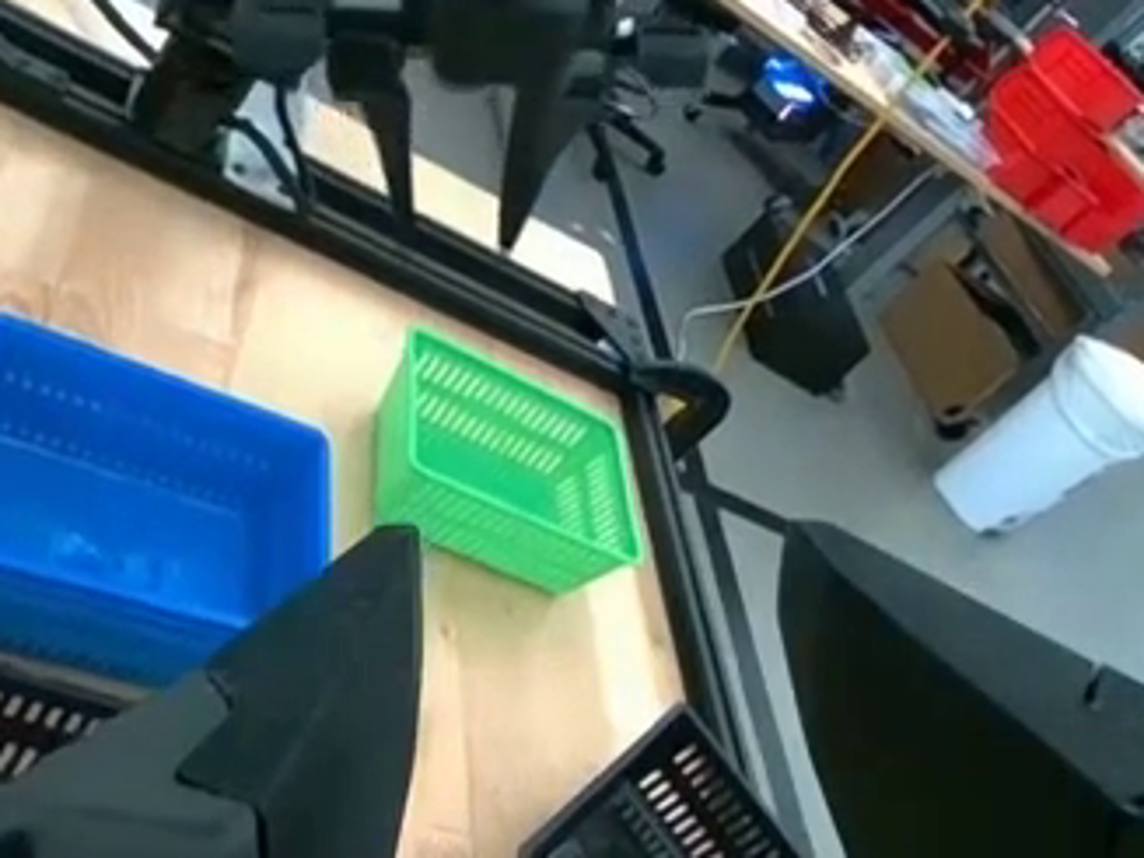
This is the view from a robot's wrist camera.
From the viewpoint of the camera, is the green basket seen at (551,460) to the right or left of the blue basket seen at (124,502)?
right
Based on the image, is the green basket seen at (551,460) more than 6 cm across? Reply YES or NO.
YES
